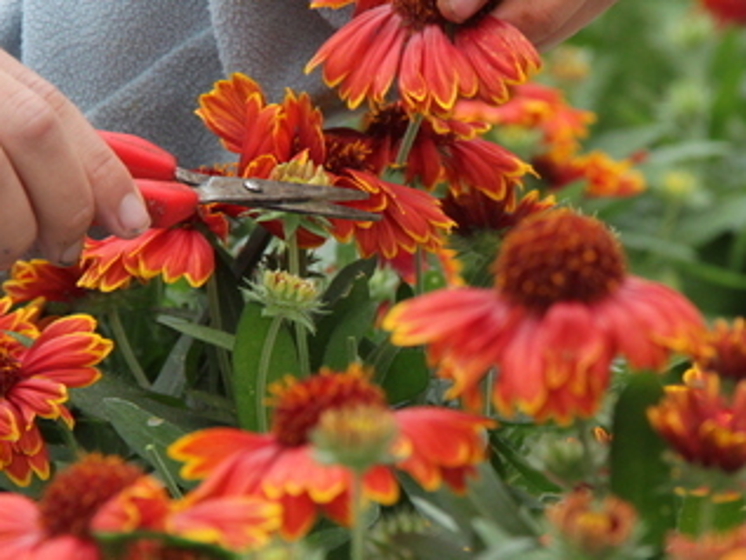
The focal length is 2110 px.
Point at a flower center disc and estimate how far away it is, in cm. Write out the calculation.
Position in the image: (558, 260)
Opposite edges: (495, 267), (622, 255)
Size in the image = sqrt((622 - 495)^2 + (267 - 255)^2) = 128 px
Actual size ≈ 3.2 cm
Distance from the camera = focal length * actual size / size in the image = 2110 * 3.2 / 128 = 52.8 cm
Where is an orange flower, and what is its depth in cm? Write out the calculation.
Position in the image: (547, 321)
Opposite edges: (394, 342), (685, 300)
Size in the image = sqrt((685 - 394)^2 + (342 - 300)^2) = 294 px
Actual size ≈ 7.2 cm
Distance from the camera = focal length * actual size / size in the image = 2110 * 7.2 / 294 = 51.7 cm
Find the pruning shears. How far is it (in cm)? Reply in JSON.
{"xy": [154, 184], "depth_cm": 65.3}
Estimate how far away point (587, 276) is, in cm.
52.0
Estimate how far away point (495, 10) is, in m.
0.669
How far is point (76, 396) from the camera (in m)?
0.654
